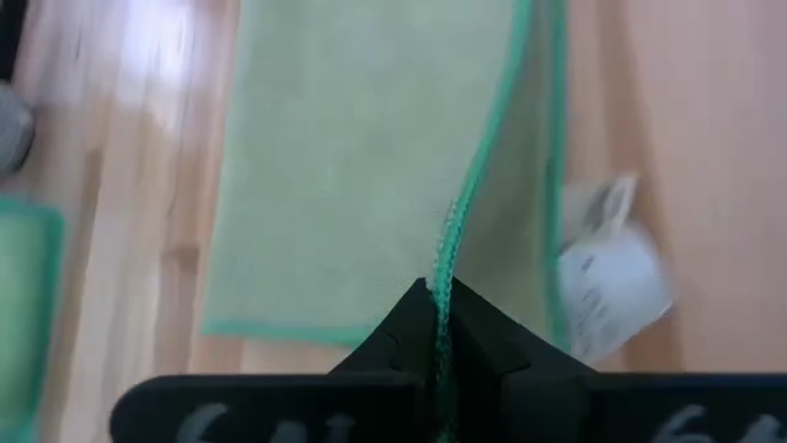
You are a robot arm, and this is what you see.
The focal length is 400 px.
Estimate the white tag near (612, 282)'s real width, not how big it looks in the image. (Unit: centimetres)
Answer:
The physical width of the white tag near (612, 282) comes out to 3.3 cm.
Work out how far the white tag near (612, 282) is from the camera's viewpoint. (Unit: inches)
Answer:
Measured from the camera, the white tag near (612, 282) is 5.2 in away.
